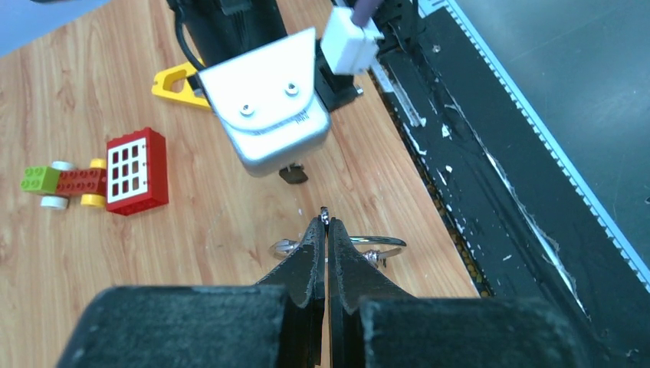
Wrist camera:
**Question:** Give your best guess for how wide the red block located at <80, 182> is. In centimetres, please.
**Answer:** 3.2cm.

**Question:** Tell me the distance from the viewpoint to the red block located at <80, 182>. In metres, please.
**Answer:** 0.421m.

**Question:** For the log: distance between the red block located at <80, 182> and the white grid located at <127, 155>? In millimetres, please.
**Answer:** 76mm.

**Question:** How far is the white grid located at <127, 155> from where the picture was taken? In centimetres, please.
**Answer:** 41.1cm.

